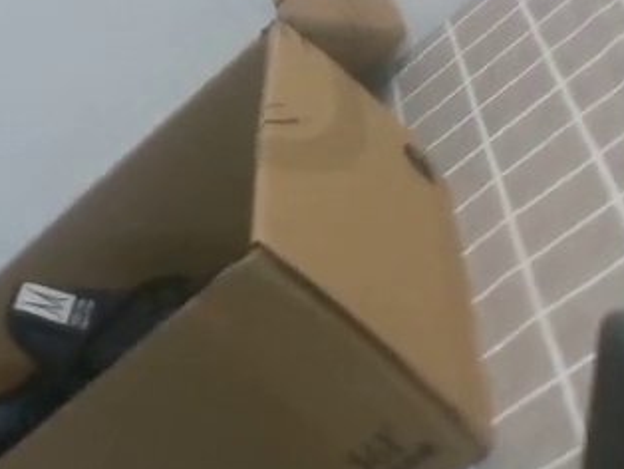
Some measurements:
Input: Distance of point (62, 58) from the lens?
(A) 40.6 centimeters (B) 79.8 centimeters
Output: B
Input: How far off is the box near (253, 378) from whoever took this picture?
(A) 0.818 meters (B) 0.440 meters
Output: B
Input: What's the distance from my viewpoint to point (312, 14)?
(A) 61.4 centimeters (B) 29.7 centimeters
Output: A
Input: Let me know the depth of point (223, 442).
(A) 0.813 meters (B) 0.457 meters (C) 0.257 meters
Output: B
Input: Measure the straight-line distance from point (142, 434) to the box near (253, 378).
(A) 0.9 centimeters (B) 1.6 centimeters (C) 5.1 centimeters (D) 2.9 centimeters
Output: C
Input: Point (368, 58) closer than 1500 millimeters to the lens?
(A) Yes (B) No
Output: A
